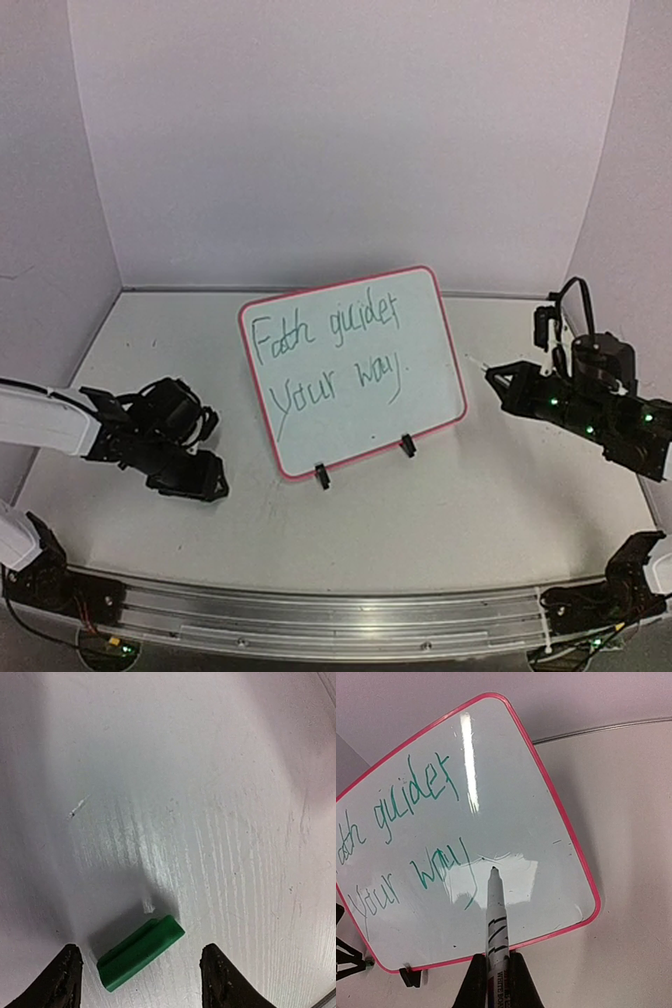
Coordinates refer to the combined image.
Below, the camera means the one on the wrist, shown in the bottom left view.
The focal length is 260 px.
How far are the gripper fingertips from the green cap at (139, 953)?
roughly 1.3 centimetres
